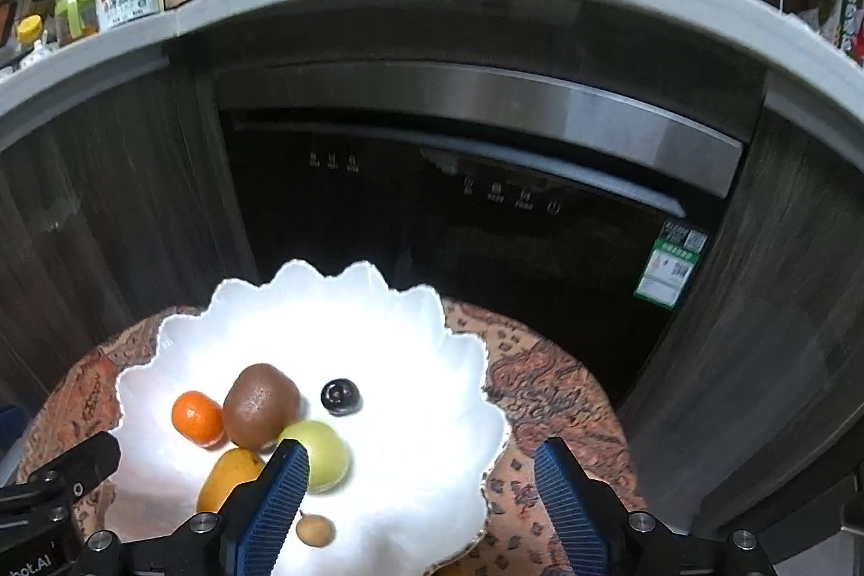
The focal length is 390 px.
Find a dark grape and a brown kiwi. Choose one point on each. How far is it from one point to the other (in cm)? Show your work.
Dark grape: pixel (340, 396), depth ≈ 28.7 cm
Brown kiwi: pixel (261, 405), depth ≈ 24.8 cm
Difference in the image plane ≈ 4.8 cm
Depth difference = 28.7 − 24.8 = 3.9 cm
Distance = √(difference in the image plane² + depth difference²) = √(4.8² + 3.9²) = 6.2 cm
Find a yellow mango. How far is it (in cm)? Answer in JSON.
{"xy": [226, 477], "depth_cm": 22.2}
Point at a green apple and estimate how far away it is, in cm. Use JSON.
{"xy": [321, 451], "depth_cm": 23.8}
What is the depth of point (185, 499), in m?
0.231
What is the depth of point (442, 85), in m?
0.287
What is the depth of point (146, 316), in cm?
48.4
